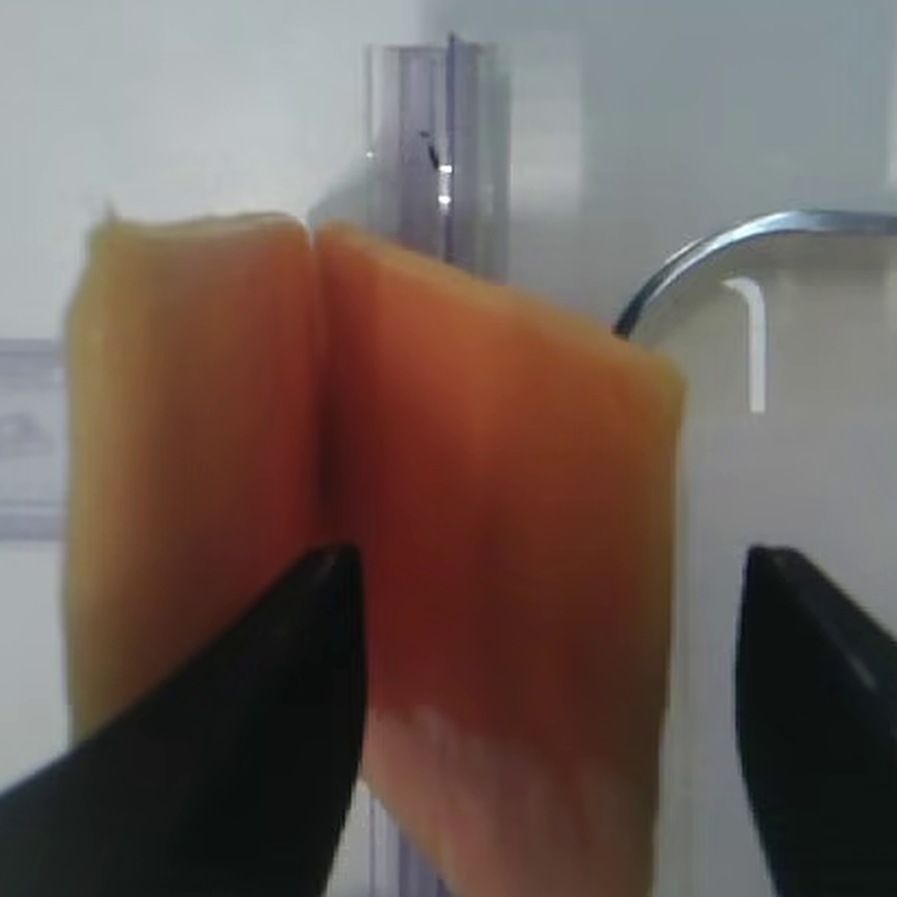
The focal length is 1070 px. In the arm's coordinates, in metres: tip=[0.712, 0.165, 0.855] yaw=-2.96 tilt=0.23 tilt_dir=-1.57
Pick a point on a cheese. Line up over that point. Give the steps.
Cheese: pixel (500, 564)
Spot straight below the gripper: (552, 588)
Gap right in the picture ≈ -0.006 m
Gap up in the picture ≈ 0.003 m
Picture right, in the arm's axes = (cos(yaw), sin(yaw)) = (cos(-2.96), sin(-2.96)) = (-0.984, -0.181)
Picture up, in the arm's axes = (-sin(yaw), cos(yaw)) = (0.181, -0.984)
Move = gap right × picture right + gap up × picture up = -0.006 × (-0.984, -0.181) + 0.003 × (0.181, -0.984) = (0.006, -0.002) m
Target = tip + move = (0.712, 0.165) + (0.006, -0.002) = (0.718, 0.163) m
Length of the move = √(0.006² + (-0.002)²) = 0.006 m
Lined up before moving (within 0.02 m)? 0.006 < 0.02, so yes
